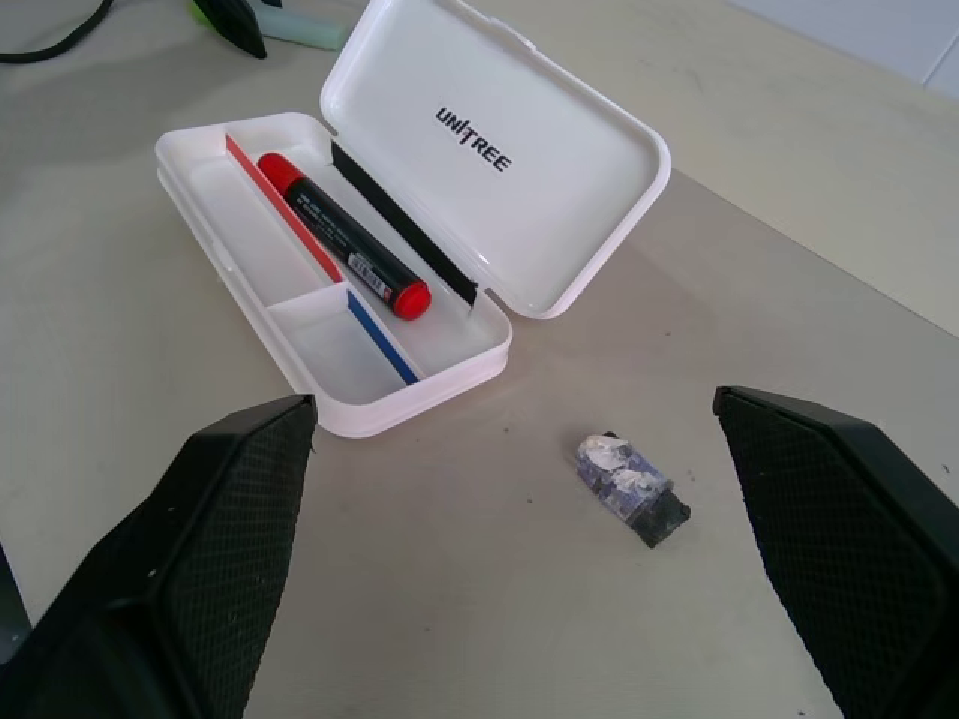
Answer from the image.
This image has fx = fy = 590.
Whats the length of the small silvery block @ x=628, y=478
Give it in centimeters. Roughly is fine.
Roughly 4 centimeters.

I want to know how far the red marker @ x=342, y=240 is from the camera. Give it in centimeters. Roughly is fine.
The depth is 27 centimeters.

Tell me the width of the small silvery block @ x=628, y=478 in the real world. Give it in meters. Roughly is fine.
Close to 0.02 meters.

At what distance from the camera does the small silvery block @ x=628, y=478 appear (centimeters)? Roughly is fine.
That's 20 centimeters.

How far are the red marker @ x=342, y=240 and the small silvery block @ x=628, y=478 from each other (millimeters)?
It's about 160 millimeters.

